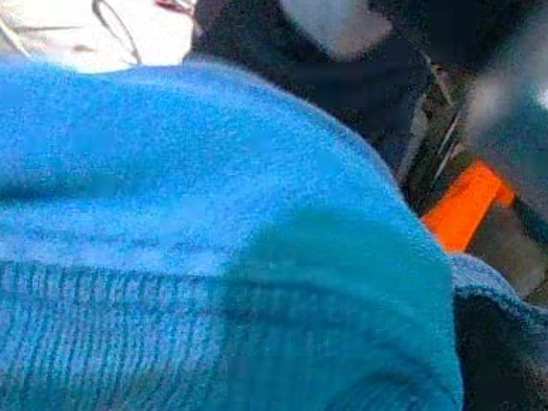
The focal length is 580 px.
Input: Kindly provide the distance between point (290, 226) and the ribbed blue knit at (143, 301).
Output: 17 millimetres.
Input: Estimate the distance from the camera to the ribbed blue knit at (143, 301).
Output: 60 millimetres.
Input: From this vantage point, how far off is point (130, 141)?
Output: 69 millimetres.
